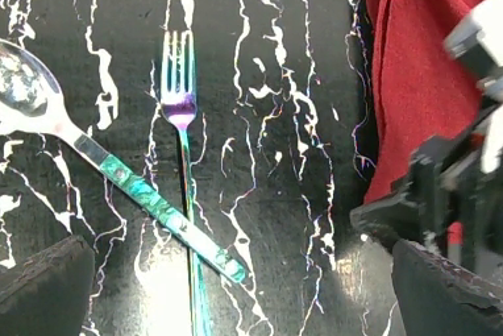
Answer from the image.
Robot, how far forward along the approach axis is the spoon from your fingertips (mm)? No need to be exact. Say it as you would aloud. one hundred forty-three millimetres
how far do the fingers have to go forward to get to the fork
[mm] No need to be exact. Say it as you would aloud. one hundred ninety-one millimetres
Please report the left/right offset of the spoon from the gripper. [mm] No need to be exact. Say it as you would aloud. left by one hundred thirty-one millimetres
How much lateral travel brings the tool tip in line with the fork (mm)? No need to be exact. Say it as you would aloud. left by forty-nine millimetres
